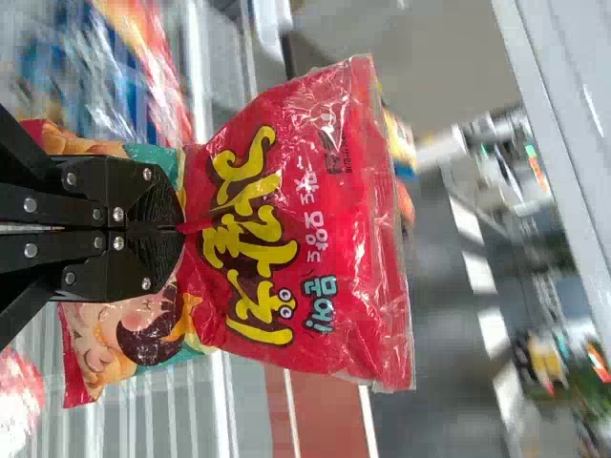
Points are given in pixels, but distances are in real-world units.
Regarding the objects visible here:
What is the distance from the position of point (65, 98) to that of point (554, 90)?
479 millimetres

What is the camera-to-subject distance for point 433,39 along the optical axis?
1441 millimetres

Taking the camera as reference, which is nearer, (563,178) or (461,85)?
(563,178)

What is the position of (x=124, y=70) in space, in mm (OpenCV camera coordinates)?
(-215, -183, 434)

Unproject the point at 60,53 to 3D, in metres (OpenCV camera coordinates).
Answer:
(-0.287, -0.200, 0.429)

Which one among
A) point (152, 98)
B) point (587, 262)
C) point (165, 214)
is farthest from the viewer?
point (152, 98)

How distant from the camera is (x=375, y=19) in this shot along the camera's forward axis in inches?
62.26

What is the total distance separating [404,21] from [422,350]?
282.0cm

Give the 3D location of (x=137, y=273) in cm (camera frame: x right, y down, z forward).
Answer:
(-6.2, 1.7, 13.5)

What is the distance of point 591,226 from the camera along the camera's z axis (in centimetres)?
23.2

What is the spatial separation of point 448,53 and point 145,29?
4.452 feet

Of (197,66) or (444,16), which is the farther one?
(444,16)

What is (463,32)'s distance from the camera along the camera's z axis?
140.4cm

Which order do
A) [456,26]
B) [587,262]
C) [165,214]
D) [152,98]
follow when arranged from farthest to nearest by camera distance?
[456,26], [152,98], [587,262], [165,214]

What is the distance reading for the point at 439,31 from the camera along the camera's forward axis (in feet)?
4.676

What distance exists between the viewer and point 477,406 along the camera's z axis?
4122mm

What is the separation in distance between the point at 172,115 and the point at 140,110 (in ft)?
0.115

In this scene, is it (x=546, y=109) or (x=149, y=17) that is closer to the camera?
(x=546, y=109)

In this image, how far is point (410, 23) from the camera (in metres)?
1.486

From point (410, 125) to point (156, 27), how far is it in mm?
1616

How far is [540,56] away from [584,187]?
0.324 feet

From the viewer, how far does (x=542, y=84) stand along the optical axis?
25.9cm

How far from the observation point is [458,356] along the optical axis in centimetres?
407.0
